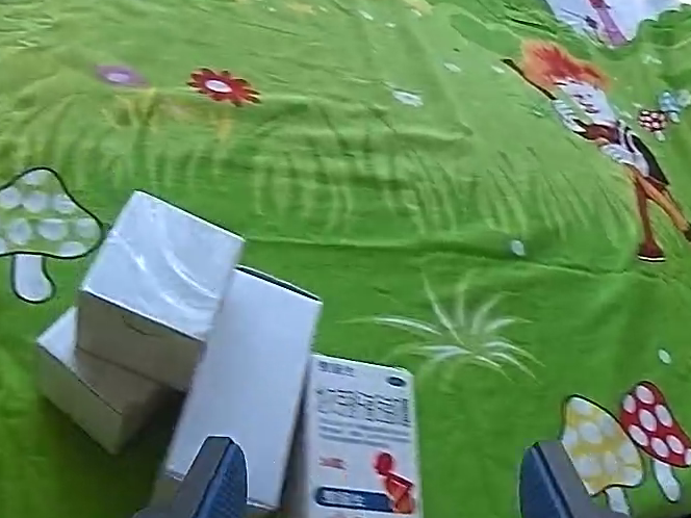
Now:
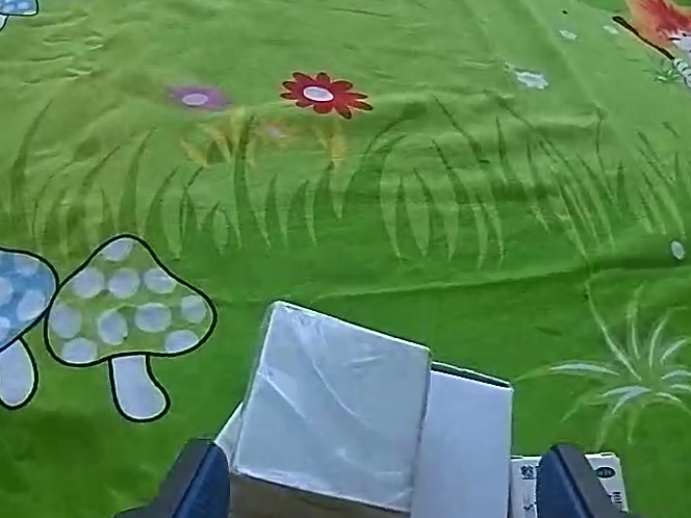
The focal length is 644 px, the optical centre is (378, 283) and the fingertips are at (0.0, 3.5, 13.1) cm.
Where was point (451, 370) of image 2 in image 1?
[272, 280]
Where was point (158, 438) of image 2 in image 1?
[41, 316]
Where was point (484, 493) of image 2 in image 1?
[281, 367]
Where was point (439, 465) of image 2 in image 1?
[249, 342]
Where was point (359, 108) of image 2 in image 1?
[249, 101]
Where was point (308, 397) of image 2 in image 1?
[148, 255]
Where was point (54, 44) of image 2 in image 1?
[13, 20]
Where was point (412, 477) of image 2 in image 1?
[214, 322]
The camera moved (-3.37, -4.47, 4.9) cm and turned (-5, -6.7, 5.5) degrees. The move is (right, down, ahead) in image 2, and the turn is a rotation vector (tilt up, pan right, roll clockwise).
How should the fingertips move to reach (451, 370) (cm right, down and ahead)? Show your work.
Same point in image 1: (272, 280)
Lens distortion: small
With the camera's turn undone = (272, 280) rotated by (5, 6.7, -5.5) degrees = (345, 231)
Shift in y = 231 − 370 = -139 px
Pixels from centre = 231 − 283 = -52 px
Depth = (focal length × move down − pixels from centre × move ahead) ÷ shift = (644 × (-4.47) − (-52) × 4.9) ÷ (-139) = (-2878.68 − (-254.8)) ÷ (-139) = -2623.88 ÷ (-139) = 18.9 cm
Right of the camera = (x − centre x) × depth ÷ focal length = (451 − 378) × 18.9 ÷ 644 = 2.1 cm
Down from the camera = (y − centre y) × depth ÷ focal length = (370 − 283) × 18.9 ÷ 644 = 2.6 cm
Offset = (right, down, depth) − fingertips = (2.1, 2.6, 18.9) − (0.0, 3.5, 13.1) = (2.1, -0.9, 5.8) cm
Is that point where the fingertips would close? no
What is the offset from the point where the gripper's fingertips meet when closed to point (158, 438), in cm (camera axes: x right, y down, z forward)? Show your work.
Same point in image 1: (41, 316)
Lens distortion: significant, but it mostly cancels in the depth
With the camera's turn undone = (41, 316) rotated by (5, 6.7, -5.5) degrees = (134, 286)
Shift in y = 286 − 438 = -152 px
Pixels from centre = 286 − 283 = 3 px
Depth = (focal length × move down − pixels from centre × move ahead) ÷ shift = (644 × (-4.47) − 3 × 4.9) ÷ (-152) = (-2878.68 − 14.7) ÷ (-152) = -2893.38 ÷ (-152) = 19.0 cm
Right of the camera ≈ -6.9 cm
Down from the camera ≈ 4.9 cm
Offset = (right, down, depth) − fingertips = (-6.9, 4.9, 19.0) − (0.0, 3.5, 13.1) = (-6.9, 1.4, 5.9) cm
Is that point where the fingertips would close? no
